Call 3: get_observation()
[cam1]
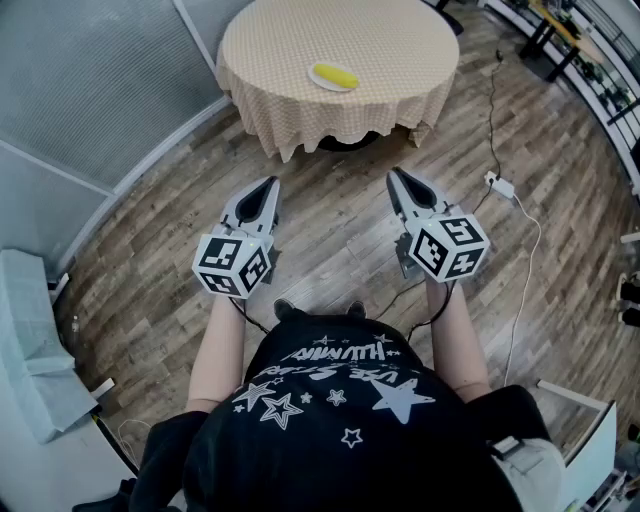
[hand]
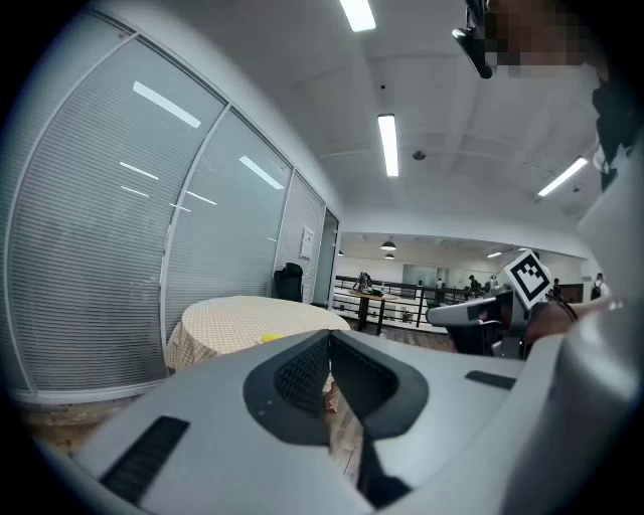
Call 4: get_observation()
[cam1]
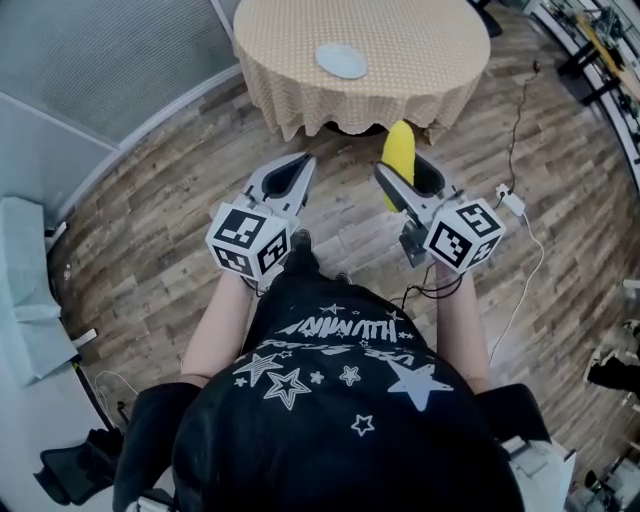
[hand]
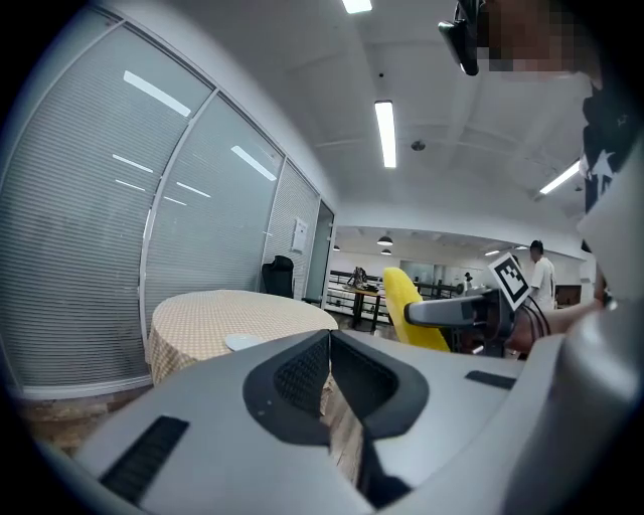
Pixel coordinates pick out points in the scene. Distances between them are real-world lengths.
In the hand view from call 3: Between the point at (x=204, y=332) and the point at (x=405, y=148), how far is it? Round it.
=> 324 cm
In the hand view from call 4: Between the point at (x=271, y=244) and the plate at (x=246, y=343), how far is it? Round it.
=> 138 cm
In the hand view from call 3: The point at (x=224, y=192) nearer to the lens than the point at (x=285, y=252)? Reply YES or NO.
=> YES
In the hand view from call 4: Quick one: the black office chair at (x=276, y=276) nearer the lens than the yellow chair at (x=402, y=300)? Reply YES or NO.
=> NO
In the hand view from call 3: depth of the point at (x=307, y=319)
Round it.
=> 93 cm
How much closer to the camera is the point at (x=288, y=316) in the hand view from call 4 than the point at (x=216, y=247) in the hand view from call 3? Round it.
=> 25 cm
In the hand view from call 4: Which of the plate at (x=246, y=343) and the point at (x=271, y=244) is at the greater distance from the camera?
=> the point at (x=271, y=244)
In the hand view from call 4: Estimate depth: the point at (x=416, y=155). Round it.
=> 219 cm
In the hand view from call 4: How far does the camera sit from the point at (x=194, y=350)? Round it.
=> 34 cm
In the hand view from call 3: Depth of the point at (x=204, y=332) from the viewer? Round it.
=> 50 cm
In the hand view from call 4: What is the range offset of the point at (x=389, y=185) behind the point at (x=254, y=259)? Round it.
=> 163 cm
